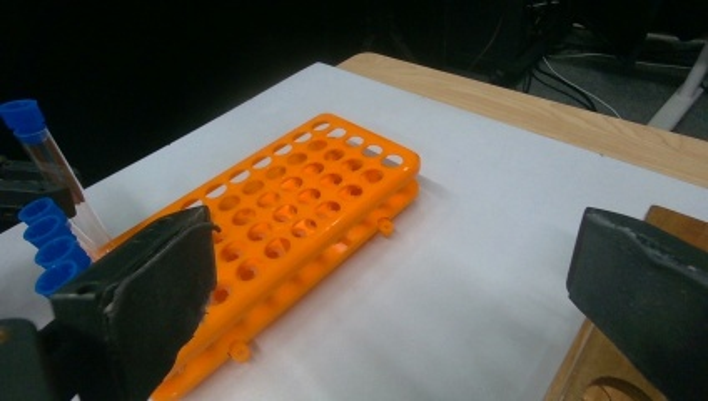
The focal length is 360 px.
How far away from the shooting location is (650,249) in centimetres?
6.5

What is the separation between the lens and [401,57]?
1499mm

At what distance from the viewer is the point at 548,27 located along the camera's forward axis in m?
1.611

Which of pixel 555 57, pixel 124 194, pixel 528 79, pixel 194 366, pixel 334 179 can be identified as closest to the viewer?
pixel 194 366

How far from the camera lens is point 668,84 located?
57.02 inches

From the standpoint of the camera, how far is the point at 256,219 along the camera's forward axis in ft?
0.859

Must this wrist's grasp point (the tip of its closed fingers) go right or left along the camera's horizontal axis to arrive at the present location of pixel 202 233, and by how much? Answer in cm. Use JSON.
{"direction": "left", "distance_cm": 4.2}

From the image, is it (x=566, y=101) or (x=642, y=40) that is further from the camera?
(x=566, y=101)

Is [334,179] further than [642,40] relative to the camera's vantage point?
No

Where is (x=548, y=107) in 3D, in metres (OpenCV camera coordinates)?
(0.227, -0.107, 0.420)

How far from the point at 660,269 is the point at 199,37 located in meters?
1.158

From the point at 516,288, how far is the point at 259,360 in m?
0.179

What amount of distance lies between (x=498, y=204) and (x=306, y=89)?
312 millimetres

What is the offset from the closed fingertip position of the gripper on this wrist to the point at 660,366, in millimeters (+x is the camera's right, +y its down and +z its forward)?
(46, 23, -48)

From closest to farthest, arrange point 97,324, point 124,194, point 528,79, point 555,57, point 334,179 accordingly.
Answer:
point 97,324, point 334,179, point 124,194, point 528,79, point 555,57

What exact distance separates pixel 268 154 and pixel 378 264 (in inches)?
5.34

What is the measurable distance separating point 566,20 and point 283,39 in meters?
1.380

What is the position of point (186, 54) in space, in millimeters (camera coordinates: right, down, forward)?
(-459, -400, 991)

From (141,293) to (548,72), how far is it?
1923 millimetres

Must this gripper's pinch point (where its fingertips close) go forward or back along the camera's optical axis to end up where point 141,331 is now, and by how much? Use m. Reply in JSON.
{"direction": "back", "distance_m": 0.051}

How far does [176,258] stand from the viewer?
7.1 centimetres

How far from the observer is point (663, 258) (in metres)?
0.063

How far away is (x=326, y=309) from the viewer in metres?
0.257

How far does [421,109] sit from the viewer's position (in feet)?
1.380

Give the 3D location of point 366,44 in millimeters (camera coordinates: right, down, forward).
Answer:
(55, -644, 1500)

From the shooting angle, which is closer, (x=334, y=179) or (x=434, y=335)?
(x=434, y=335)

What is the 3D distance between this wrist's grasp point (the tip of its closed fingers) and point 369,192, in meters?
0.152
